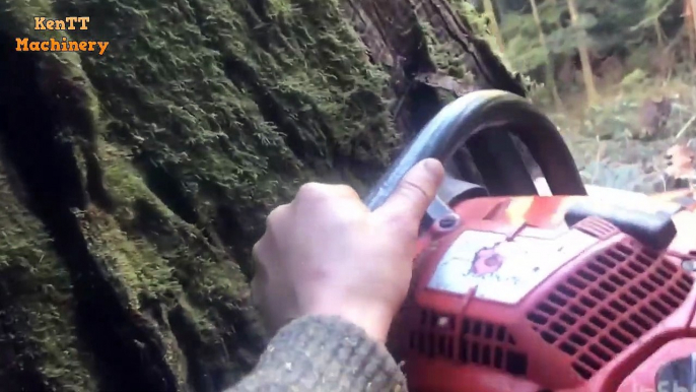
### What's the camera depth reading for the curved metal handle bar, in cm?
Close to 80.7 centimetres.

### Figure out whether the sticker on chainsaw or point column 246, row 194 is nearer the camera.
The sticker on chainsaw is the nearer one.

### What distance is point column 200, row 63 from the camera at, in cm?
83.8 centimetres or so.

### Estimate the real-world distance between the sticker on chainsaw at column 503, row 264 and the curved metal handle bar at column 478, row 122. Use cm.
Just about 15.9 centimetres.

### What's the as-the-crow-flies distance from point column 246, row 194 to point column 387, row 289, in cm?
Best guess: 21.2 centimetres.

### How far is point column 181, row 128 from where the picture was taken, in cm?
Looks like 81.6 centimetres.

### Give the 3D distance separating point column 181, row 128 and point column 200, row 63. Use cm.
I get 5.8 centimetres.

